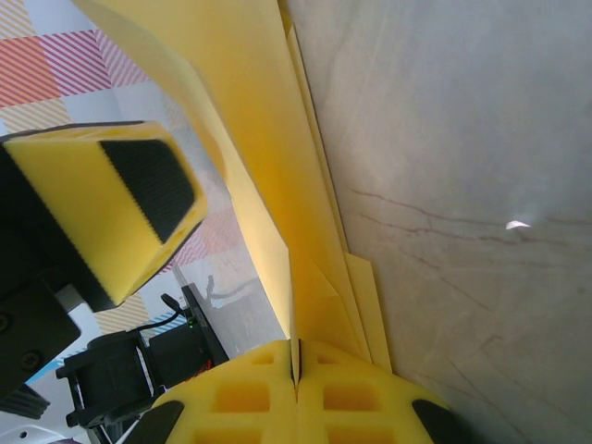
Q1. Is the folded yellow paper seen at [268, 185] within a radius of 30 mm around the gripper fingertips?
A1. no

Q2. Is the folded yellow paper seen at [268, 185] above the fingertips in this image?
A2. yes

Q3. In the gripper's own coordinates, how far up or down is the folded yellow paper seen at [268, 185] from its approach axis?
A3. up: 45 mm

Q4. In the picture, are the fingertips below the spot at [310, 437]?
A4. no

